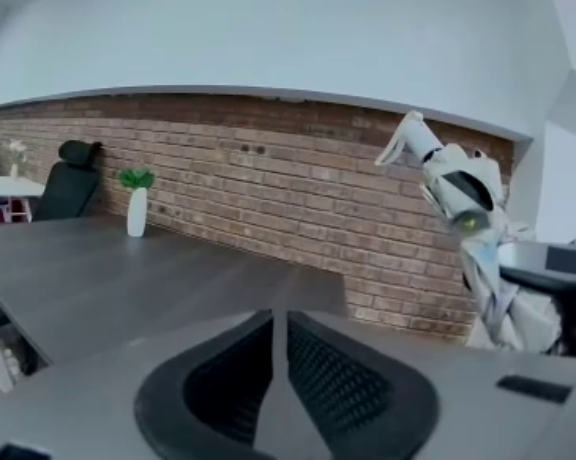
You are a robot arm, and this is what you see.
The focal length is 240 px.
Prompt: Is the spot at pixel x=433, y=213 less than 600 millimetres from the camera?
A. No
B. Yes
Response: A.

Prompt: Tell me if the spot at pixel x=317, y=177 is nearer to the camera than 600 millimetres.
A. No
B. Yes
Response: A.

Prompt: Find the distance between the plant @ x=136, y=205 and the camera.
A. 854 millimetres
B. 1670 millimetres
Response: A.

Prompt: In this image, which is closer: the spot at pixel x=187, y=87 or the spot at pixel x=134, y=129?
A. the spot at pixel x=134, y=129
B. the spot at pixel x=187, y=87
Response: B.

